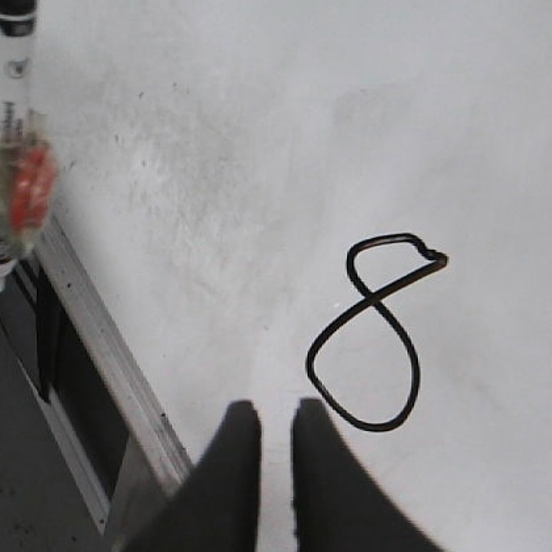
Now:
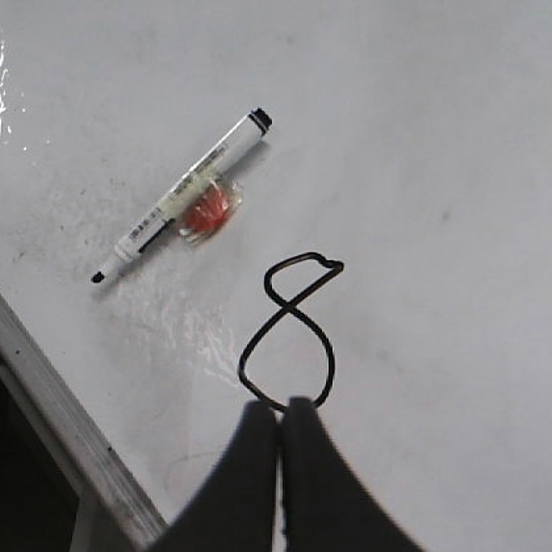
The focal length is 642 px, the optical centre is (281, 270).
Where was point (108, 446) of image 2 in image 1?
[161, 412]
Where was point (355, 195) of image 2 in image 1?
[477, 165]
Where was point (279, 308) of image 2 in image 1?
[361, 297]
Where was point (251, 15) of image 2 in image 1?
out of view
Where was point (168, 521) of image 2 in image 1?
hidden
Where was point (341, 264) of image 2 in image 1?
[444, 258]
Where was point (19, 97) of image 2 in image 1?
out of view
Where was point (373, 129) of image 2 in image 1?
[516, 72]
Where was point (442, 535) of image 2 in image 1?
out of view
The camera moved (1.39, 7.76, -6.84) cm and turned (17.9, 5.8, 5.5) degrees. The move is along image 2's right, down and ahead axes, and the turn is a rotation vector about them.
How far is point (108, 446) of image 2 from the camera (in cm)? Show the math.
In image 1: (161, 412)
Lens distortion: small
Without the rotation = (161, 412) rotated by (-17.9, -5.8, -5.5) degrees = (98, 670)
Parallax in y = 670 − 446 = 224 px
Pixels from centre = 670 − 270 = 400 px
Depth = (focal length × move down − pixels from centre × move ahead) / parallax = (642 × 7.76 − 400 × (-6.84)) / 224 = (4981.92 − (-2736)) / 224 = 7717.92 / 224 = 34.5 cm
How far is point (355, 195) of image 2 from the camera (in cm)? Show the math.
In image 1: (477, 165)
Lens distortion: small
Without the rotation = (477, 165) rotated by (-17.9, -5.8, -5.5) degrees = (406, 352)
Parallax in y = 352 − 195 = 157 px
Pixels from centre = 352 − 270 = 82 px
Depth = (focal length × move down − pixels from centre × move ahead) / parallax = (642 × 7.76 − 82 × (-6.84)) / 157 = (4981.92 − (-560.88)) / 157 = 5542.8 / 157 = 35.3 cm
